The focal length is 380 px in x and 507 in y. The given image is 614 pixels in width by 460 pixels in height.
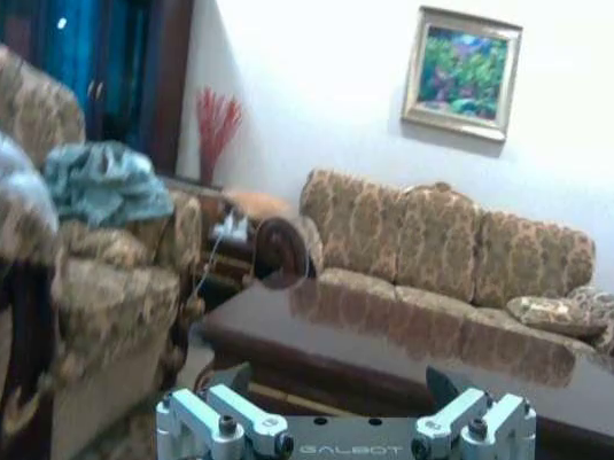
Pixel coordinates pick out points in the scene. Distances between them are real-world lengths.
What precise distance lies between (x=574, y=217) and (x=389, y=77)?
1602mm

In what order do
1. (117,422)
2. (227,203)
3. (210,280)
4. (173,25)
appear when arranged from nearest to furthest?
(117,422)
(210,280)
(227,203)
(173,25)

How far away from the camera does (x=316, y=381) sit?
2.932 ft

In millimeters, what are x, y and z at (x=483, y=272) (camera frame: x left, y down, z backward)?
(-1209, 216, -2494)

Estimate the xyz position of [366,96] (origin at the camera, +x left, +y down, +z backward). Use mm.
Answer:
(-469, -782, -2937)

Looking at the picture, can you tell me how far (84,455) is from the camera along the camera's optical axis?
125.6 cm

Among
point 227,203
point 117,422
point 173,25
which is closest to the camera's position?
point 117,422

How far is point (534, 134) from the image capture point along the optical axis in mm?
2748

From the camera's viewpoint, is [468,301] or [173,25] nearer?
[468,301]

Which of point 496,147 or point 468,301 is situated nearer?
point 468,301

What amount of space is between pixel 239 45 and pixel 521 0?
216.5cm

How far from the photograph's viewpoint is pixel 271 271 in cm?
217.6

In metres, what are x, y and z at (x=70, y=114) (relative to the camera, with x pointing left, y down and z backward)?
(1.083, -0.397, -1.758)

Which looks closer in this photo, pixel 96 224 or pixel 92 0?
pixel 96 224

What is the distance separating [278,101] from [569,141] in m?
2.227

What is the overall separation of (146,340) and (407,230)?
5.963ft

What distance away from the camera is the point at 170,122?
119.08 inches

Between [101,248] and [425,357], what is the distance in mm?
1177

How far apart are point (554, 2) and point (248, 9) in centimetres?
231.4

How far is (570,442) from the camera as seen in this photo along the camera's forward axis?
0.806 m

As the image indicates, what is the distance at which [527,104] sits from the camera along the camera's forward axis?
275.1 cm

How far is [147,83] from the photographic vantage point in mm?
2786

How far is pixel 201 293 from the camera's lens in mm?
2339
